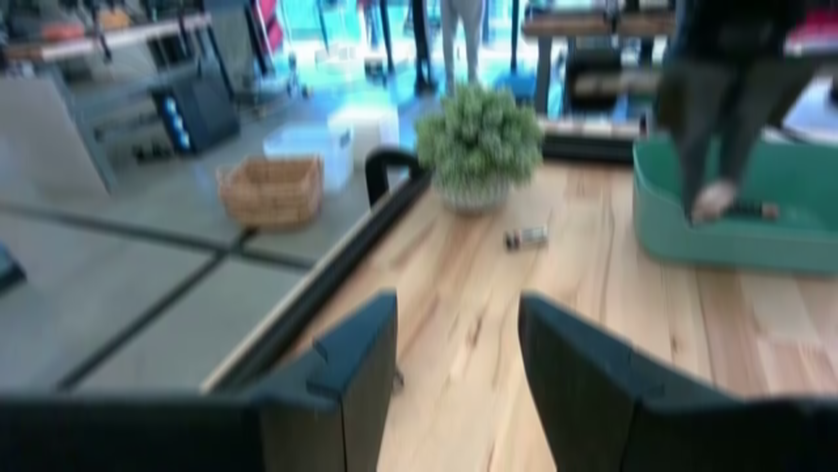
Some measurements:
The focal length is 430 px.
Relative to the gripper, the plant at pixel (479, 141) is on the right.
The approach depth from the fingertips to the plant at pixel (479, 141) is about 361 millimeters.
